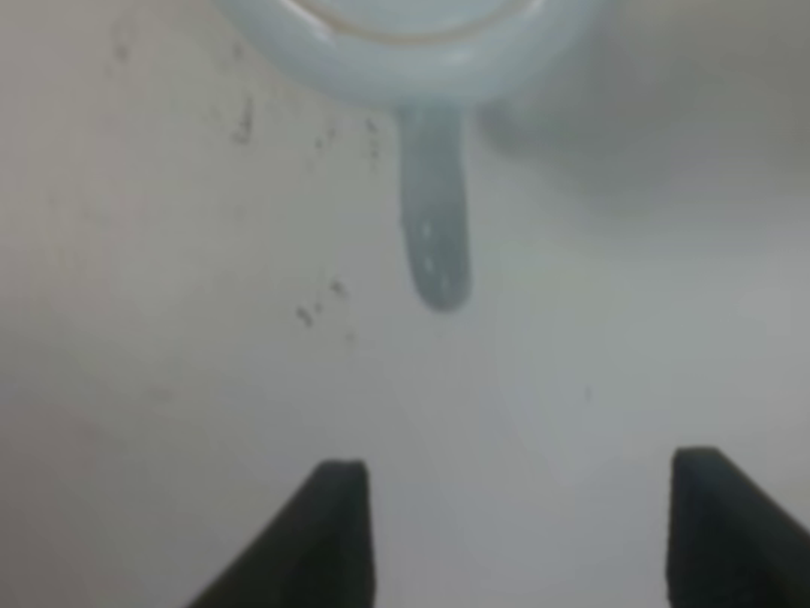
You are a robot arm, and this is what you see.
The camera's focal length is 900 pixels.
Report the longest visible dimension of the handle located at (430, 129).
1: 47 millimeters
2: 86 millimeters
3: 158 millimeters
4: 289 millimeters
1: 47 millimeters

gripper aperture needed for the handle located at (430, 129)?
15 millimeters

